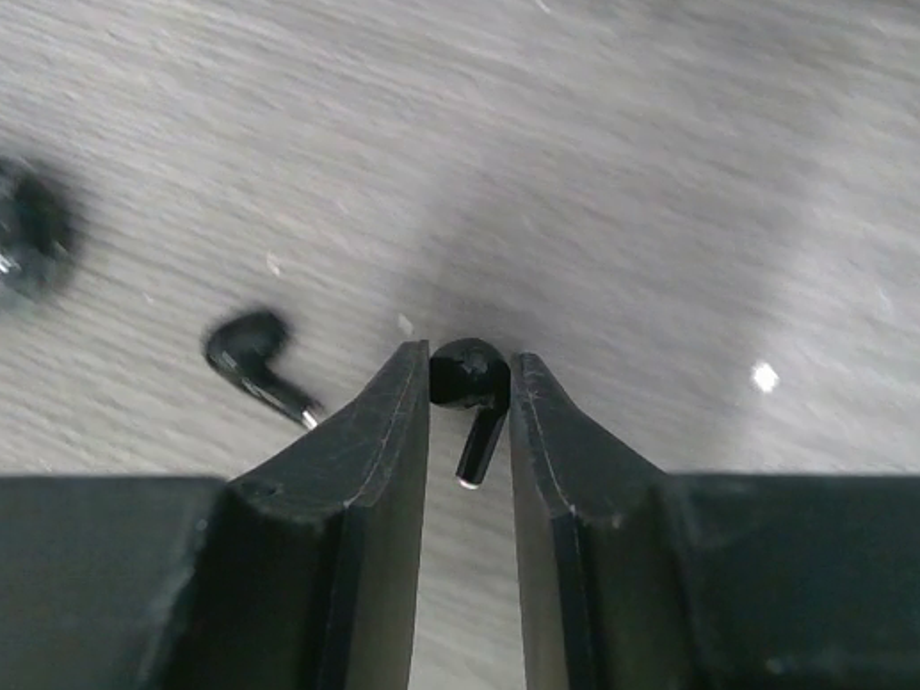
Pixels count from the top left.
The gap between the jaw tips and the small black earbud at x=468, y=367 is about 0.1 in.
